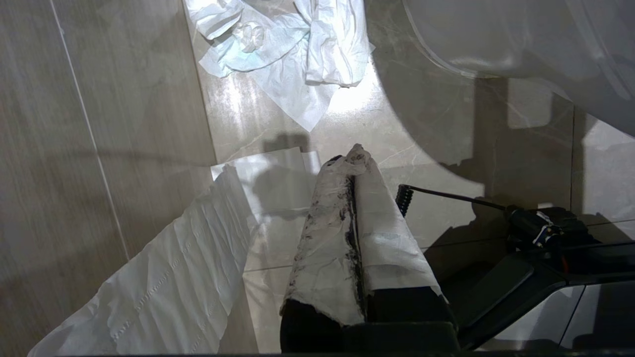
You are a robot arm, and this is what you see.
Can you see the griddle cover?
no

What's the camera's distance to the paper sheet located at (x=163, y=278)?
19.6 centimetres

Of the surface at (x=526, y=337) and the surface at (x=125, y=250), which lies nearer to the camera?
the surface at (x=125, y=250)

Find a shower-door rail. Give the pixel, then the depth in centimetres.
No shower-door rail in view, so I can't say.

